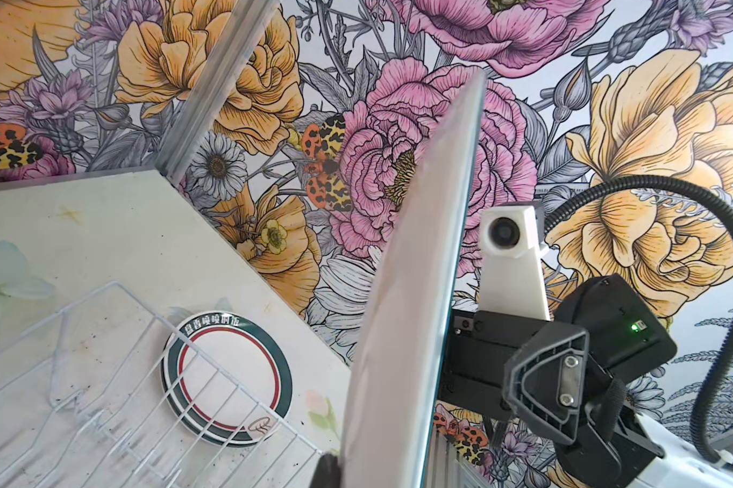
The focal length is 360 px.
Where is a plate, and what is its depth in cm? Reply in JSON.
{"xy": [233, 345], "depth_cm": 51.6}
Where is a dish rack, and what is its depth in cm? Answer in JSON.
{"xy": [36, 484], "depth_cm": 30.3}
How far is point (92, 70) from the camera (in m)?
0.461
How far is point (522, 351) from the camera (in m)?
0.196
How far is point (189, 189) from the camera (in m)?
0.745
